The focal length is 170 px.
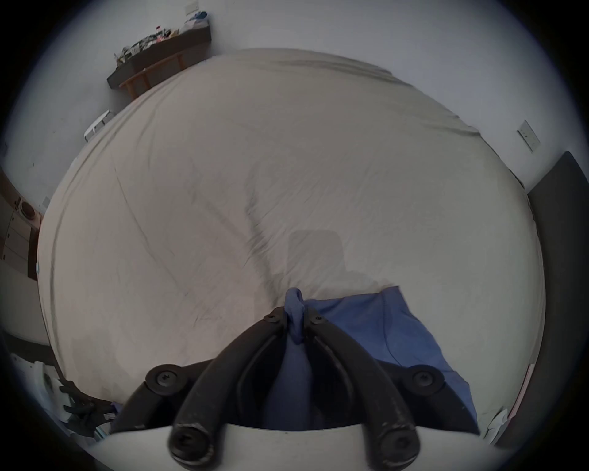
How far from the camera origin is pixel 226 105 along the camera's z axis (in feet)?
0.920

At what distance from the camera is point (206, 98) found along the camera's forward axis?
30.2cm

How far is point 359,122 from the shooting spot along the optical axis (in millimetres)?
269

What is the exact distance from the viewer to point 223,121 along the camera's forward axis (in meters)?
0.253

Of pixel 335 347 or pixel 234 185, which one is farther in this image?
pixel 234 185

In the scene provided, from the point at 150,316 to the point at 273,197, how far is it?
19.3cm

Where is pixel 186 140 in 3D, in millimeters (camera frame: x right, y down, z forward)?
(-184, -163, 232)

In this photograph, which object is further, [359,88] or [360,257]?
[359,88]

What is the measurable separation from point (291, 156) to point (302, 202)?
0.077 meters

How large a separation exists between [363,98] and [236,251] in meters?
0.458

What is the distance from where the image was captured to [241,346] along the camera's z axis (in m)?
0.066

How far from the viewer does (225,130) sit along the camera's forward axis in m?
0.240

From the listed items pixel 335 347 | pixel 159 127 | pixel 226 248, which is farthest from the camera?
pixel 159 127

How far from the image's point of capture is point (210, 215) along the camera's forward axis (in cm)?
17.9

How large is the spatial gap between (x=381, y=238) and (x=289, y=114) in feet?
0.843

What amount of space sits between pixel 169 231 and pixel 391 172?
30.6cm

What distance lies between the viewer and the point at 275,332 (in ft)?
0.263

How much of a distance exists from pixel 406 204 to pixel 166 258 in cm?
30.0

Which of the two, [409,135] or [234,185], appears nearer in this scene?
[234,185]

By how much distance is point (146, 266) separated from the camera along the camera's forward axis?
15.1 centimetres

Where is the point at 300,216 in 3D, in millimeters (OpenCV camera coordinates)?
(7, -20, 183)

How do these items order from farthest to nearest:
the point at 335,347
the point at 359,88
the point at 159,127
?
the point at 359,88 → the point at 159,127 → the point at 335,347

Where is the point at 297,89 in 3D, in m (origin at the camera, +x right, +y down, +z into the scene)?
(0.008, -0.344, 0.318)
